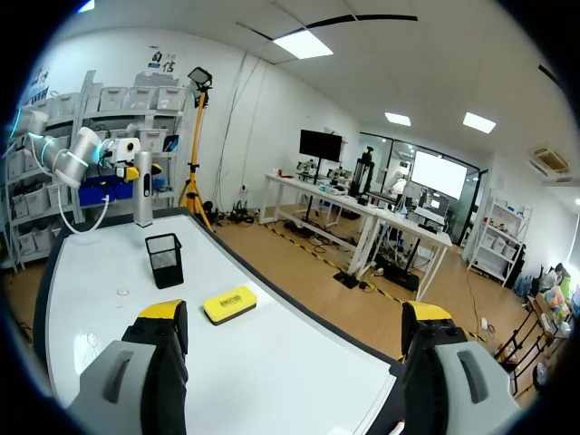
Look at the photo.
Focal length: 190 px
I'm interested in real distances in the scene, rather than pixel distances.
distance between the spot at (373, 154) and the spot at (219, 111):
4.77 m
lens-to-spot at (373, 154) distance:
5.36 m
camera-to-spot at (188, 281) distance:
0.39 m
measured depth of the spot at (414, 187):
2.58 m
range to the spot at (225, 205):
2.87 m
est. distance the spot at (414, 187) to the spot at (188, 281):
3.16 m
